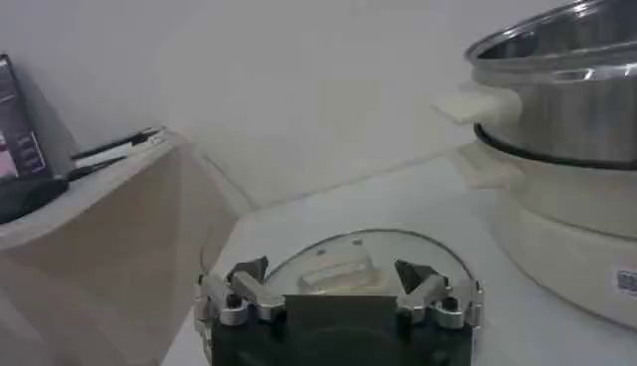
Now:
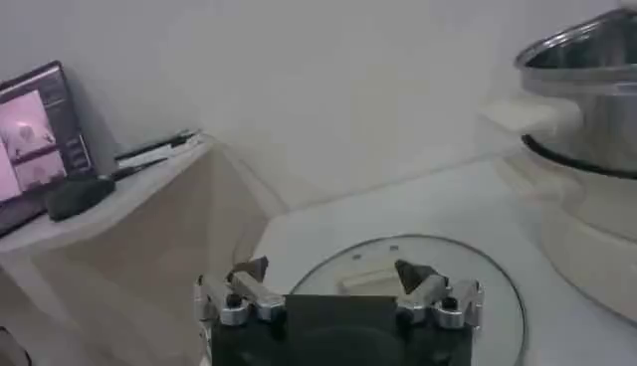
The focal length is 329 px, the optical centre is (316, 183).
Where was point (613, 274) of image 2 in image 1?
[556, 259]
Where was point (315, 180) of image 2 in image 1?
[283, 177]
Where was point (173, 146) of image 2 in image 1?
[134, 144]
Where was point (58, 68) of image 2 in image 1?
[5, 62]
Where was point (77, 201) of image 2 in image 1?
[22, 202]
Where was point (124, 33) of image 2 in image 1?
[79, 25]
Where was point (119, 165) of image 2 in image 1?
[77, 165]
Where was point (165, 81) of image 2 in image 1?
[125, 76]
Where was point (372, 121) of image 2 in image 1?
[339, 117]
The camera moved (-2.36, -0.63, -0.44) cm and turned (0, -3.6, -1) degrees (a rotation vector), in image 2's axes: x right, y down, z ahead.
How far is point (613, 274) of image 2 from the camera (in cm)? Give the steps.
Match in image 1: (556, 259)
Lens distortion: small
Corrected for the turn = (556, 259) rotated by (0, 3.6, 1) degrees = (588, 267)
Disparity in x = 588 - 613 = -25 px
Pixels from centre = 588 - 316 = 272 px
Depth = (focal length * move right - pixels from centre * move ahead) / disparity = (329 * (-2.36) - 272 * (-0.44)) / (-25) = (-776.44 - (-119.68)) / (-25) = -656.76 / (-25) = 26.3 cm
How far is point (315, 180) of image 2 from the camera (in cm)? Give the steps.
Match in image 1: (283, 177)
Lens distortion: small
Corrected for the turn = (283, 177) rotated by (0, 3.6, 1) degrees = (304, 177)
Disparity in x = 304 - 315 = -11 px
Pixels from centre = 304 - 316 = -12 px
Depth = (focal length * move right - pixels from centre * move ahead) / disparity = (329 * (-2.36) - (-12) * (-0.44)) / (-11) = (-776.44 - 5.28) / (-11) = -781.72 / (-11) = 71.1 cm
